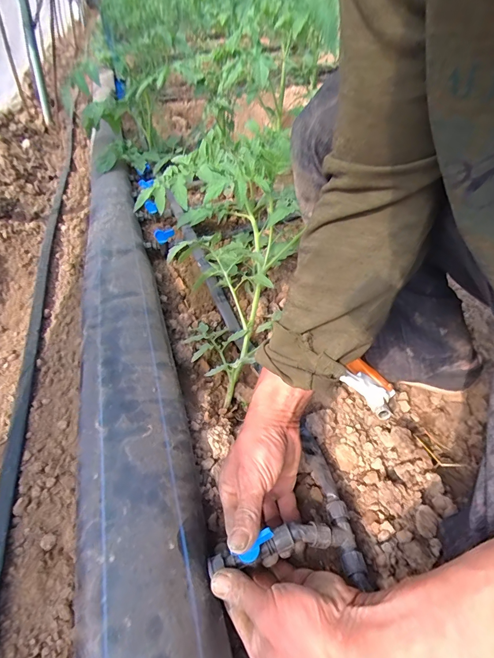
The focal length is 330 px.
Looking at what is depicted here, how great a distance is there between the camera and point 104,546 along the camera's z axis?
1.029 feet

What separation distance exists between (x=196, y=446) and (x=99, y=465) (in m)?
0.121

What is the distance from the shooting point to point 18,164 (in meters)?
1.217

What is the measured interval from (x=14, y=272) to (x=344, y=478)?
0.797 meters

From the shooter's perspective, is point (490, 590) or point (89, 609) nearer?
point (490, 590)

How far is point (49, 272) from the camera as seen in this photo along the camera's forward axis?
78.1cm

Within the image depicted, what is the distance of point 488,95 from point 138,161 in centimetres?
121.4

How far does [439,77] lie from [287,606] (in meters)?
0.380

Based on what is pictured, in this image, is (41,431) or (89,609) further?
(41,431)

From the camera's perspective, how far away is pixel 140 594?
0.288 metres

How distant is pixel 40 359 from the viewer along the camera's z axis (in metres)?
0.566

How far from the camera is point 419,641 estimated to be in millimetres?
217

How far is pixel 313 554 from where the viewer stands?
35.9 centimetres

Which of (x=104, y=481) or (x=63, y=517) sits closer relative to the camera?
(x=104, y=481)

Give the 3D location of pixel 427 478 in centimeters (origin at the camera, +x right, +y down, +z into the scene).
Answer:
(23.3, 19.3, 43.3)

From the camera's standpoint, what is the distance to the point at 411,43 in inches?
7.79

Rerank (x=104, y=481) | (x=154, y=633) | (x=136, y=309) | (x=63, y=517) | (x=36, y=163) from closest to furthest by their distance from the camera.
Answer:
(x=154, y=633), (x=104, y=481), (x=63, y=517), (x=136, y=309), (x=36, y=163)

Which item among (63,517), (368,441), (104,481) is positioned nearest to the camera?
(104,481)

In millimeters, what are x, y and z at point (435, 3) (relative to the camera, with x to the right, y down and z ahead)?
(96, -166, 170)

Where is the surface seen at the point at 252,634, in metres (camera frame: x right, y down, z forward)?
(0.005, 0.260, 0.285)

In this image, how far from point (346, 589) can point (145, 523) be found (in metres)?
0.191

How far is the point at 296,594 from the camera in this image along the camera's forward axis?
0.274 meters

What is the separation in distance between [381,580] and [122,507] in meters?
0.272
